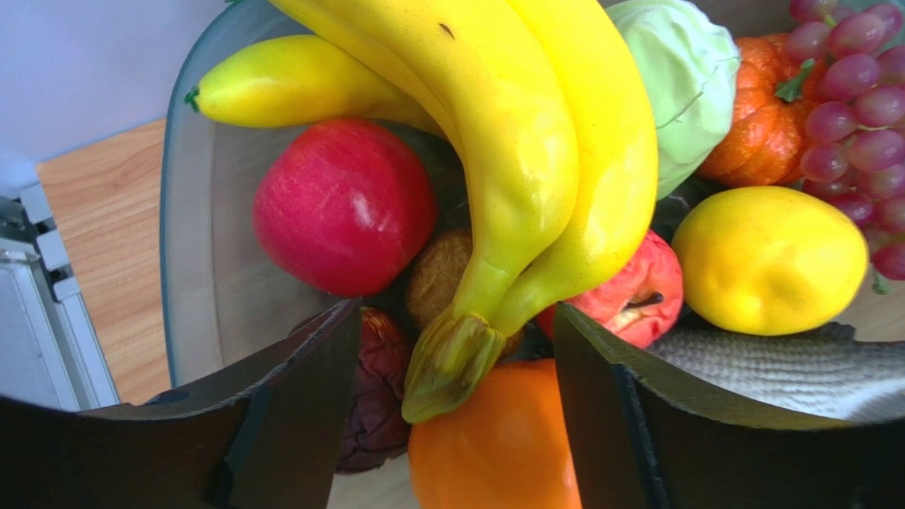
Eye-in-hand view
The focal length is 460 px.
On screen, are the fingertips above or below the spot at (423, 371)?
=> In the image, the fingertips are above the spot at (423, 371).
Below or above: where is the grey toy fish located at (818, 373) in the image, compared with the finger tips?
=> The grey toy fish located at (818, 373) appears below the finger tips in the image.
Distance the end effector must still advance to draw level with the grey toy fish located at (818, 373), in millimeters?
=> 13 mm from the fingertips.
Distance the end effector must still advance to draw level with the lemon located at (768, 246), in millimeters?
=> 51 mm from the fingertips.
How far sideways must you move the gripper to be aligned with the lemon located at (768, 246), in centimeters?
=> Something like 13.5 cm to the right.
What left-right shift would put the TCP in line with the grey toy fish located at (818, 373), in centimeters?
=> 16.5 cm to the right or so.
